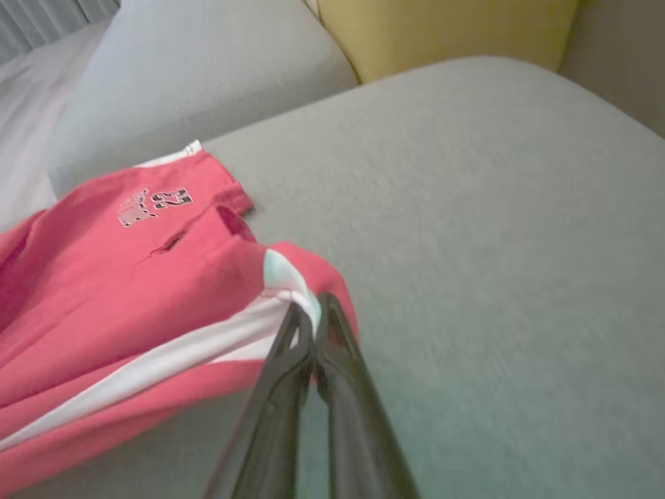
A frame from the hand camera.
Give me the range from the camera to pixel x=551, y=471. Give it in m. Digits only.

0.151

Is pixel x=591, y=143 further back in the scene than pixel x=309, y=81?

No.

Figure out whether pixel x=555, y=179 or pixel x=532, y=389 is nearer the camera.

pixel x=532, y=389

